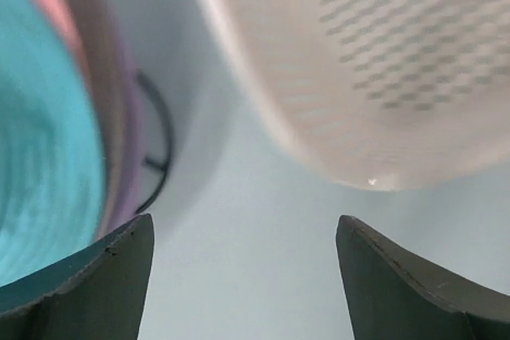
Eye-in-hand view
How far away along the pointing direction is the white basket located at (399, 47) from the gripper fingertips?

~16.3 cm

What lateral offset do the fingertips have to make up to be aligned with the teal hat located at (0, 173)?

13.4 cm to the left

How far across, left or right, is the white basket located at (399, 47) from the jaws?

10.5 cm to the right

